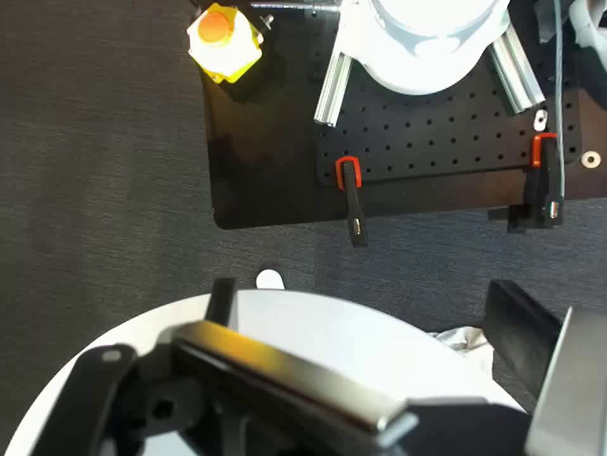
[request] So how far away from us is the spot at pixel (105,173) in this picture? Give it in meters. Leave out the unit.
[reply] 1.510
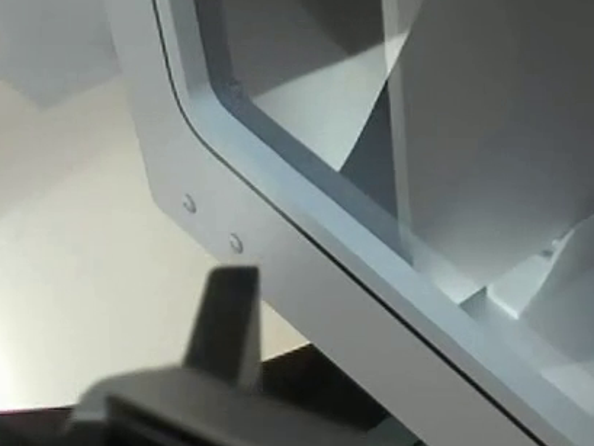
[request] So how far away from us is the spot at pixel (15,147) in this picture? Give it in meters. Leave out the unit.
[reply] 0.471
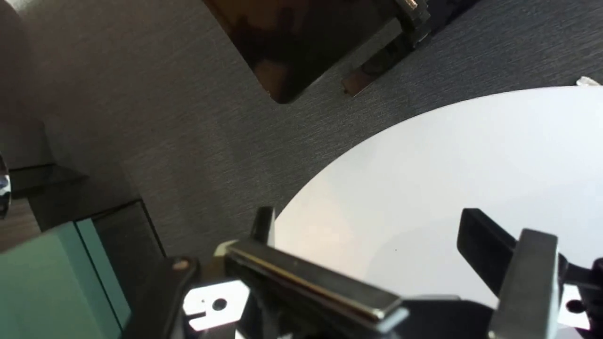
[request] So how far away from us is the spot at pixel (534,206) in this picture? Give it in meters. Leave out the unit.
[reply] 0.435
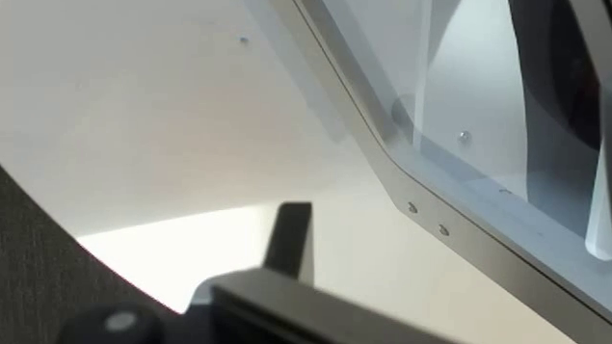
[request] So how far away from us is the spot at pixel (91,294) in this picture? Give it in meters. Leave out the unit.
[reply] 1.226
